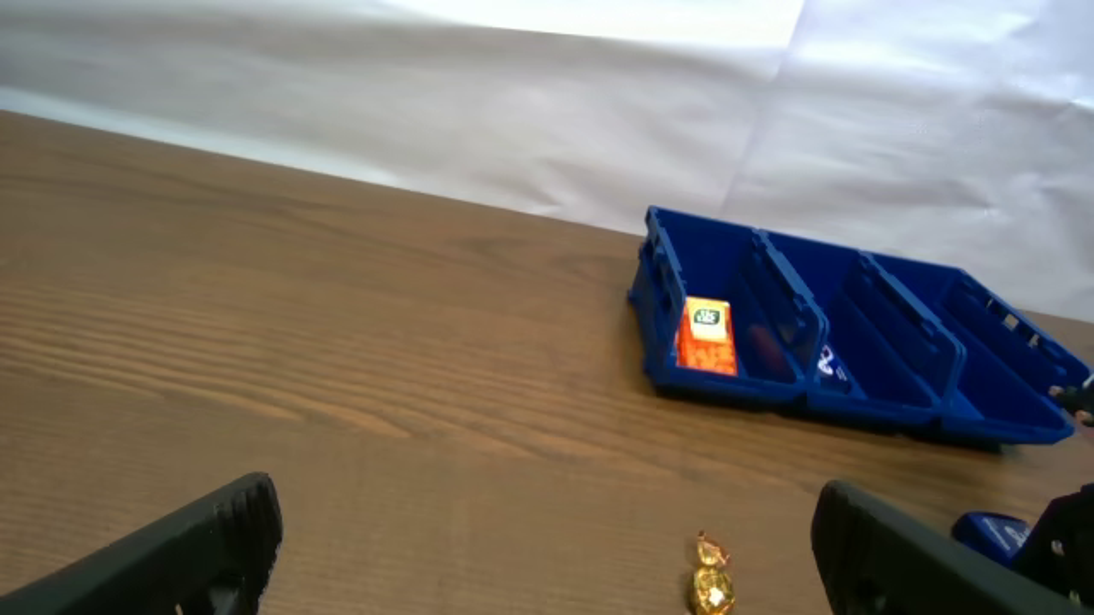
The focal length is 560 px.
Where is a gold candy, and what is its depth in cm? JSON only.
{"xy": [711, 586], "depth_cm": 26.1}
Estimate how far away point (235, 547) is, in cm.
8.8
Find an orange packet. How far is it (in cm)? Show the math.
Location: (705, 347)
Endpoints: (677, 336), (732, 336)
Size in the image = 732 - 677 = 55 px
Physical size ≈ 3.9 cm
Depth = focal length * physical size / size in the image = 560 * 3.9 / 55 = 39.7 cm
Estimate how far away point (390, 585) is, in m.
0.245
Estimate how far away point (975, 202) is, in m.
0.581
